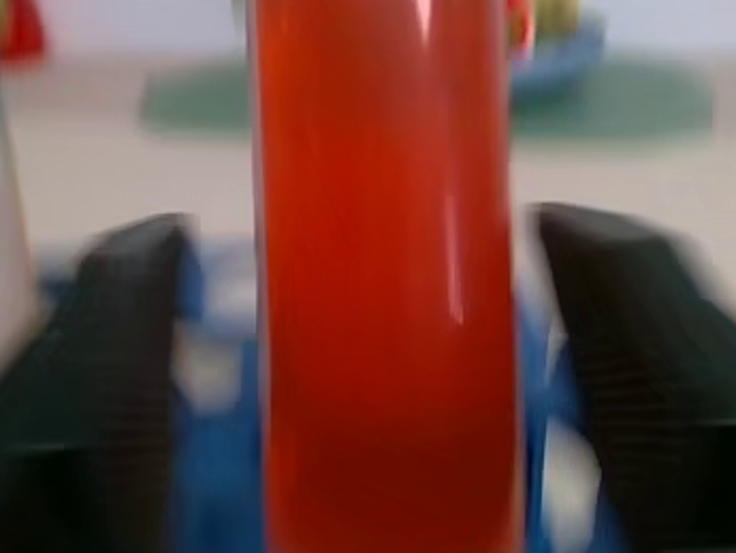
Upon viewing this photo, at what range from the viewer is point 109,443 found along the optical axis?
0.076 meters

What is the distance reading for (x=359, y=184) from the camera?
0.102 meters

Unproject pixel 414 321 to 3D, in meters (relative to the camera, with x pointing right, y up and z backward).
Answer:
(0.006, -0.005, -0.103)

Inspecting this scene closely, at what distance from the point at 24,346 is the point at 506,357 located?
58 millimetres

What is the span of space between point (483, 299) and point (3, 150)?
0.079 metres

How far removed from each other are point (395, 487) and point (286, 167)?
1.63 inches

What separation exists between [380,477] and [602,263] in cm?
3.7

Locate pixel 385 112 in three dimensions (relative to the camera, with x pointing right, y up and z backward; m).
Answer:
(0.002, 0.020, -0.101)

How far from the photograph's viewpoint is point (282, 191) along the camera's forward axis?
106 mm

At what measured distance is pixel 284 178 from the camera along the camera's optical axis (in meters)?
0.106

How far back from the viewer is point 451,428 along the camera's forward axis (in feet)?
0.347

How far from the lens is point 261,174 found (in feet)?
0.361

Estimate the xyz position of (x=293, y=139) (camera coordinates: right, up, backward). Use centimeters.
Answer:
(-0.9, 1.7, -10.4)

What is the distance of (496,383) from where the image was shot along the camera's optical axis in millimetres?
109

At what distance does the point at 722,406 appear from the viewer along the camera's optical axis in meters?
0.077

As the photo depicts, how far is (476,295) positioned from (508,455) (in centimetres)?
2.2

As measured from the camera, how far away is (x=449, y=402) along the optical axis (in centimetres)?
10.5
